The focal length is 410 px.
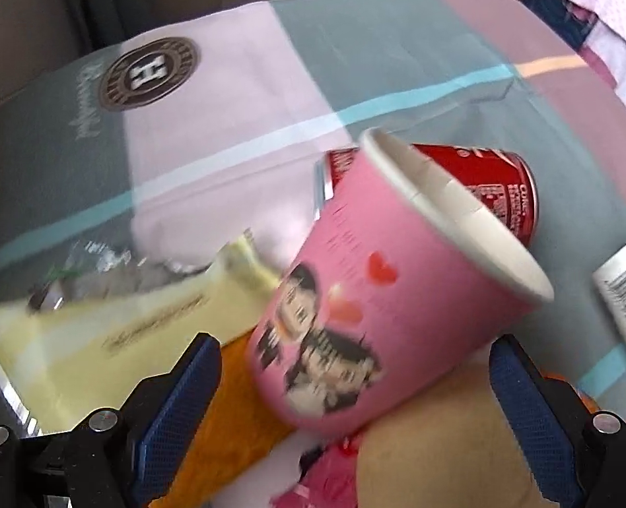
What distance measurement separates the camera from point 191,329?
0.140m

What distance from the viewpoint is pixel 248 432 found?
0.435ft

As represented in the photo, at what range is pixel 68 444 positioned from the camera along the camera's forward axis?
6.5 centimetres

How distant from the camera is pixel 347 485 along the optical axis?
124mm

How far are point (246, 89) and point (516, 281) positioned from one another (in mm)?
228

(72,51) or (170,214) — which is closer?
(170,214)

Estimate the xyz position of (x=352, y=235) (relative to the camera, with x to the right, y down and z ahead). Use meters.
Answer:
(0.009, -0.005, 0.098)

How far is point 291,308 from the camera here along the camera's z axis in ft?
0.383

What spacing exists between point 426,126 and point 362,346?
178mm

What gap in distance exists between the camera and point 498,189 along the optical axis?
152mm

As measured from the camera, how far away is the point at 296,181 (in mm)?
221

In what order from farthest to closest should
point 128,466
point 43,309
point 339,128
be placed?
point 339,128
point 43,309
point 128,466

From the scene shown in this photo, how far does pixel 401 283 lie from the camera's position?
0.092m

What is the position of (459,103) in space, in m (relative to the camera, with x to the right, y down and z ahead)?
(0.096, -0.100, 0.244)

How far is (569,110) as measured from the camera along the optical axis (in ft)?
0.803

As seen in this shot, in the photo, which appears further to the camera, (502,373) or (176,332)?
(176,332)

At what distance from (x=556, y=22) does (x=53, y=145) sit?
0.824 meters

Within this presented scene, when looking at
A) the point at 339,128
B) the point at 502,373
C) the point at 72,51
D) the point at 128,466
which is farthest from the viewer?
the point at 72,51

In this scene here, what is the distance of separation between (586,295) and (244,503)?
0.201m

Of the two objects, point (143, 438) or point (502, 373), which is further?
point (502, 373)

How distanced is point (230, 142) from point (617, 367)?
0.256 meters

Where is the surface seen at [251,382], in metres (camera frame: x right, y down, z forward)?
(-0.022, 0.044, 0.135)

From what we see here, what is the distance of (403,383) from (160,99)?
246 millimetres
